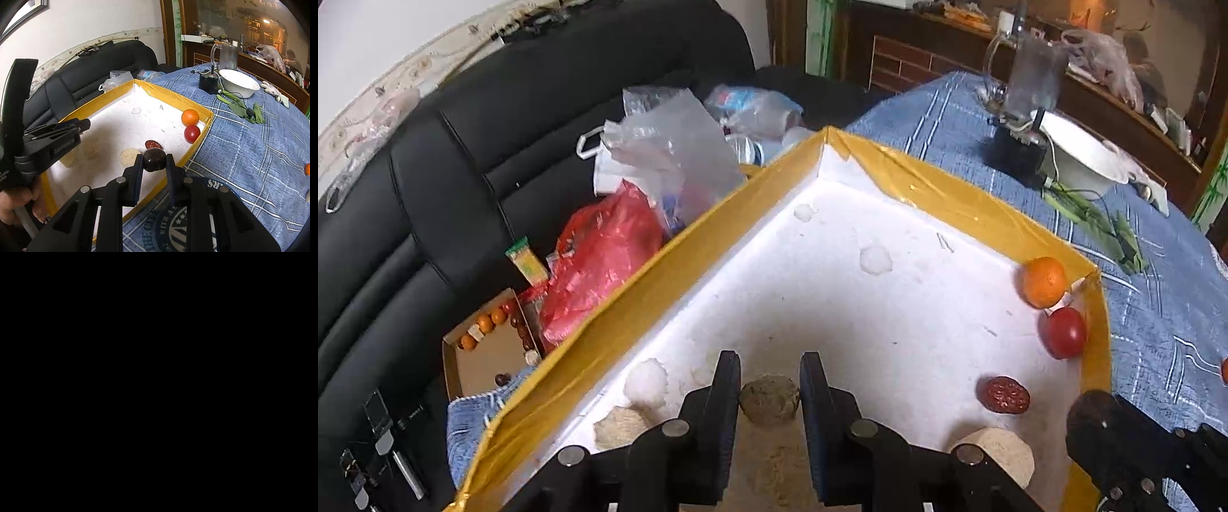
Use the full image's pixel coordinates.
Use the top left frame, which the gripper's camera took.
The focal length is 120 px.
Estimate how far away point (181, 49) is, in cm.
109.0
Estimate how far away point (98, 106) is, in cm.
26.1
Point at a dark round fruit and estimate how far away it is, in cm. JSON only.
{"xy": [154, 160], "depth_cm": 11.0}
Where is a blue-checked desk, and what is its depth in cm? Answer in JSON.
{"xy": [252, 155], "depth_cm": 16.6}
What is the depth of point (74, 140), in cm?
10.0
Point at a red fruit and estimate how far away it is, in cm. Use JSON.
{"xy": [192, 133], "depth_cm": 19.4}
